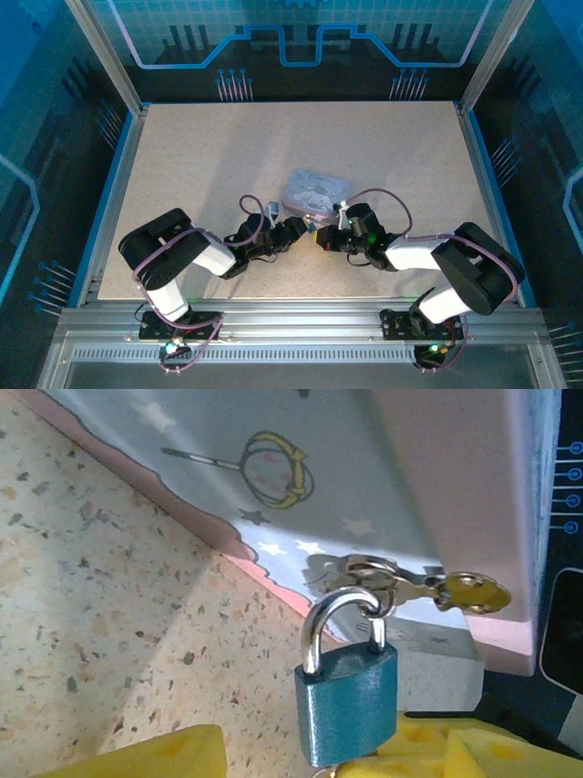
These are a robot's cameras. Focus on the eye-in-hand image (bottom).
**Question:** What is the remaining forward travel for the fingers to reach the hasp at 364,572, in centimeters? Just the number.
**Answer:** 2.6

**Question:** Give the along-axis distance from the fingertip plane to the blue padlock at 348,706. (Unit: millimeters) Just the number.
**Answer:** 13

